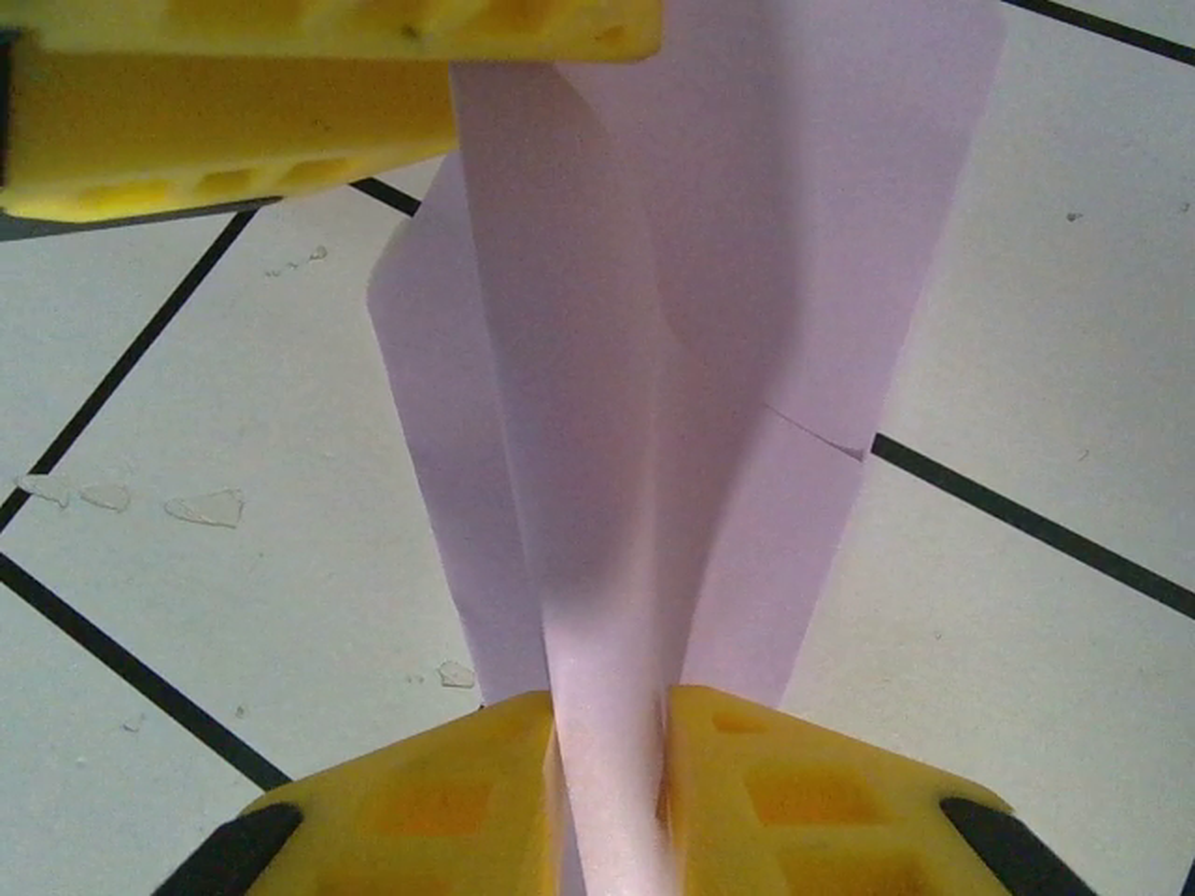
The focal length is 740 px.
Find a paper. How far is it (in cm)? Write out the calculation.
Pixel: (641, 327)
Opposite edges: (373, 310), (859, 470)
Apparent size = √((859 - 373)² + (470 - 310)²) = 512 px
Real size ≈ 9.5 cm
Distance from the camera = focal length · real size / apparent size = 740 · 9.5 / 512 = 13.7 cm
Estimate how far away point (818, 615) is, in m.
0.119
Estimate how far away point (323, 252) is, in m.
0.148
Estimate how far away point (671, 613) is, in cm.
11.9
